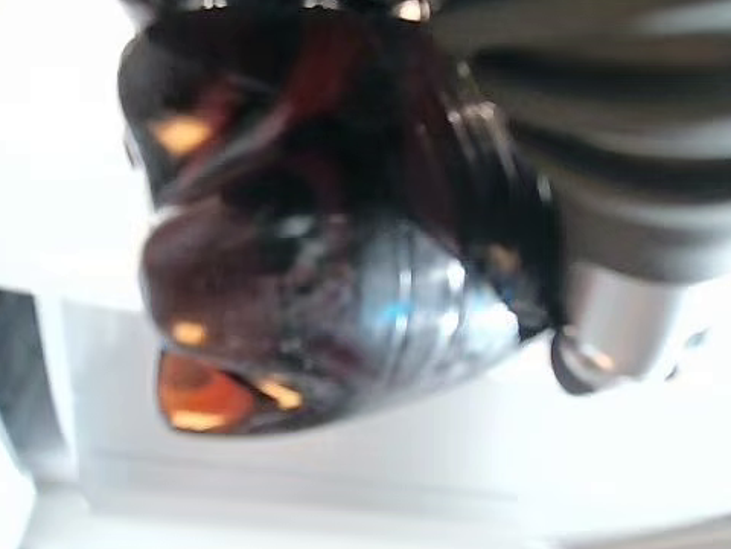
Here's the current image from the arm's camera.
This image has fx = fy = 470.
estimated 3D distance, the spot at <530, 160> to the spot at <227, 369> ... 5.6 cm
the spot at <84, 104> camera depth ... 16.6 cm
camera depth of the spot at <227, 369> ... 7.8 cm
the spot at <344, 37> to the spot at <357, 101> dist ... 1.0 cm
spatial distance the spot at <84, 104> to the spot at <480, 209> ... 15.4 cm
